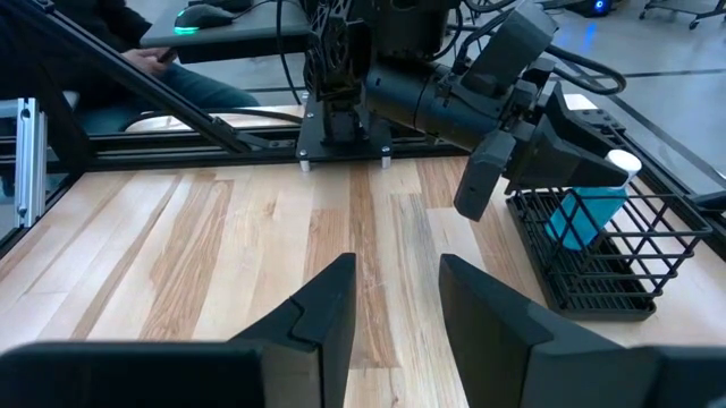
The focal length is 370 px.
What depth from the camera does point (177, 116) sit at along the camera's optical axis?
454 mm

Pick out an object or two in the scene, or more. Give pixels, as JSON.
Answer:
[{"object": "black wire basket", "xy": [596, 255]}]

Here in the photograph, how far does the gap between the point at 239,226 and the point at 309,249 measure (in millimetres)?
91

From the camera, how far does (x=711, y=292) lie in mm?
318

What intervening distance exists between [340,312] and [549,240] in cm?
33.9

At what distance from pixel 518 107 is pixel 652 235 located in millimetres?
128

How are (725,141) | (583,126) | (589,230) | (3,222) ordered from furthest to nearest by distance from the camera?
(725,141), (3,222), (589,230), (583,126)

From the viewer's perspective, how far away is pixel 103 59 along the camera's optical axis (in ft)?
1.337

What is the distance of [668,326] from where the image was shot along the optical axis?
0.295 m

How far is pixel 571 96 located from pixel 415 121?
1.519 feet

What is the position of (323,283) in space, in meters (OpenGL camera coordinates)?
(-0.009, -0.018, -0.083)

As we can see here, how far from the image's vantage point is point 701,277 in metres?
0.331

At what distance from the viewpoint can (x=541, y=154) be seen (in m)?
0.257

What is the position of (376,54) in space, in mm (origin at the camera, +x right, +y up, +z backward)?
(10, 117, -285)

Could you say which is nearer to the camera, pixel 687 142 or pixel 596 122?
pixel 596 122

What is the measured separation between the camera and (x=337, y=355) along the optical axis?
7.3 cm

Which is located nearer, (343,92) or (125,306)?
(125,306)

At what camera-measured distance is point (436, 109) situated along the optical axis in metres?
0.279
